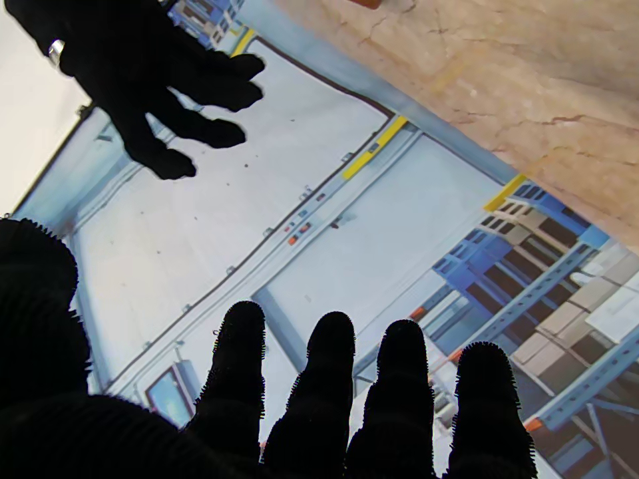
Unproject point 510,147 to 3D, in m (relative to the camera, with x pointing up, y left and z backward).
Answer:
(0.113, -0.235, -0.464)

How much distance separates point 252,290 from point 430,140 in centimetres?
37.3

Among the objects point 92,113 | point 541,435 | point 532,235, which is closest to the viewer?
point 541,435

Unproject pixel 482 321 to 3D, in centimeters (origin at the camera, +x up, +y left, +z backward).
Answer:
(-10.0, -19.6, -44.7)

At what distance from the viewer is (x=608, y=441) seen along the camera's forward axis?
1.186 feet

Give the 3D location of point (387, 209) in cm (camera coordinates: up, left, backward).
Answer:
(4.6, -10.3, -56.5)

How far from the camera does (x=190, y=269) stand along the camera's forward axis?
68.5cm

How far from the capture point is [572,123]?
0.33 m

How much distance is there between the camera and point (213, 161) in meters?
0.80

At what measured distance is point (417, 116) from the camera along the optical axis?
1.988 ft

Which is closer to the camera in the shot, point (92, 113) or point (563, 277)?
point (563, 277)

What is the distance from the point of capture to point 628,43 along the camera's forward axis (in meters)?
0.23

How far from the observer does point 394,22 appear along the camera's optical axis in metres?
0.46

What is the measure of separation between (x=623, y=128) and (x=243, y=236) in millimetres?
534

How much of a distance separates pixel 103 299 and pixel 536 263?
79.9cm

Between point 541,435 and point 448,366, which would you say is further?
point 448,366

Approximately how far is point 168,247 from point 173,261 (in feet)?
0.14

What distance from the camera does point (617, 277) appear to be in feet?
1.37

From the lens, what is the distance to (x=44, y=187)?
113.8 centimetres

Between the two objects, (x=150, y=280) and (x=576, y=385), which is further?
(x=150, y=280)

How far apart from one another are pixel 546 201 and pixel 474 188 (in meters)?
0.09

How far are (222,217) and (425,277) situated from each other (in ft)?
1.33

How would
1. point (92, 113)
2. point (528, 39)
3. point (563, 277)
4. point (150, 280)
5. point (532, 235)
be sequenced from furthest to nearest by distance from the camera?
1. point (92, 113)
2. point (150, 280)
3. point (532, 235)
4. point (563, 277)
5. point (528, 39)
